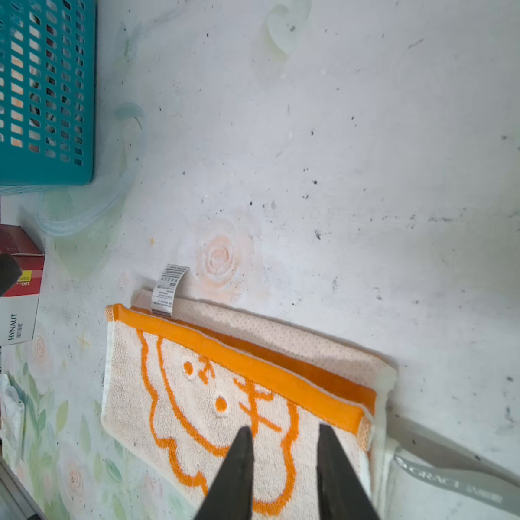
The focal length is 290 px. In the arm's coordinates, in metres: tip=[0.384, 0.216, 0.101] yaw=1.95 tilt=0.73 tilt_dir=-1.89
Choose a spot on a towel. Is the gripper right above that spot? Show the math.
Towel: pixel (212, 371)
Spot straight below the gripper: (367, 366)
Gap right in the picture: about -0.106 m
Gap up in the picture: about -0.017 m
Picture right, in the arm's axes = (cos(yaw), sin(yaw)) = (cos(1.95), sin(1.95)) = (-0.370, 0.929)
Picture up, in the arm's axes = (-sin(yaw), cos(yaw)) = (-0.929, -0.370)
Move = gap right * picture right + gap up * picture up = -0.106 * (-0.370, 0.929) + (-0.017) * (-0.929, -0.370) = (0.055, -0.092) m
Target = tip + move = (0.384, 0.216) + (0.055, -0.092) = (0.439, 0.124) m
Distance to move = sqrt(0.055^2 + (-0.092)^2) = 0.107 m
Lined up (within 0.02 m)? 0.107 >= 0.02, so no
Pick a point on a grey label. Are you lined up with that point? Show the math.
Grey label: pixel (479, 486)
Spot straight below the gripper: (367, 366)
Gap right in the picture: about 0.054 m
Gap up in the picture: about -0.044 m
Picture right, in the arm's axes = (cos(yaw), sin(yaw)) = (cos(1.95), sin(1.95)) = (-0.370, 0.929)
Picture up, in the arm's axes = (-sin(yaw), cos(yaw)) = (-0.929, -0.370)
Move = gap right * picture right + gap up * picture up = 0.054 * (-0.370, 0.929) + (-0.044) * (-0.929, -0.370) = (0.021, 0.066) m
Target = tip + move = (0.384, 0.216) + (0.021, 0.066) = (0.405, 0.282) m
Distance to move = sqrt(0.021^2 + 0.066^2) = 0.069 m
Lined up (within 0.02 m)? 0.069 >= 0.02, so no
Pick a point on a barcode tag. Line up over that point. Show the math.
Barcode tag: pixel (172, 275)
Spot straight below the gripper: (367, 366)
Gap right in the picture: about -0.166 m
Gap up in the picture: about 0.047 m
Picture right, in the arm's axes = (cos(yaw), sin(yaw)) = (cos(1.95), sin(1.95)) = (-0.370, 0.929)
Picture up, in the arm's axes = (-sin(yaw), cos(yaw)) = (-0.929, -0.370)
Move = gap right * picture right + gap up * picture up = -0.166 * (-0.370, 0.929) + 0.047 * (-0.929, -0.370) = (0.018, -0.172) m
Target = tip + move = (0.384, 0.216) + (0.018, -0.172) = (0.402, 0.044) m
Distance to move = sqrt(0.018^2 + (-0.172)^2) = 0.173 m
Lined up to begin with (within 0.02 m)? 0.173 >= 0.02, so no
